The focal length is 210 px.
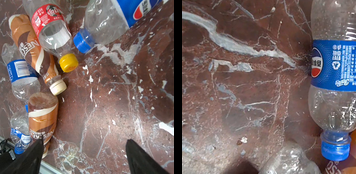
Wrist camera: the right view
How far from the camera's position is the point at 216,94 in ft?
0.634

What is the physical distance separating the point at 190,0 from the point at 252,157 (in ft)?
0.466

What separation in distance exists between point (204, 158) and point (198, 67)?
0.247ft

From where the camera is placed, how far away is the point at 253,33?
7.70 inches

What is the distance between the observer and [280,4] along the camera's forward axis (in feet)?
0.655

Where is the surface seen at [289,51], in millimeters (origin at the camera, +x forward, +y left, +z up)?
(211, -22, 34)

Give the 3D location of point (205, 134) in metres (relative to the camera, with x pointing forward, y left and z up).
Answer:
(0.196, 0.053, -0.038)

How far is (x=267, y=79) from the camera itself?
20.7cm

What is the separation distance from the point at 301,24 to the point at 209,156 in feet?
0.477

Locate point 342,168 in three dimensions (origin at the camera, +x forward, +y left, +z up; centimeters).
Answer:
(21.3, -7.9, -8.1)

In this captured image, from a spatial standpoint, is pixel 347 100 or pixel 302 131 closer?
pixel 347 100

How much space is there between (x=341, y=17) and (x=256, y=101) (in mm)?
108

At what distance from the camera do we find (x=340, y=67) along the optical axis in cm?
17.3

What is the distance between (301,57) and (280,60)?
0.94 inches

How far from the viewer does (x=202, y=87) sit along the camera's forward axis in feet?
0.619

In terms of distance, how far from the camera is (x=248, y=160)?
21.4 cm

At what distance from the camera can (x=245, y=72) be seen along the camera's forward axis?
199 mm

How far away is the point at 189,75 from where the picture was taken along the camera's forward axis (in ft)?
0.604

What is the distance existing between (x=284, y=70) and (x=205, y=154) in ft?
0.332
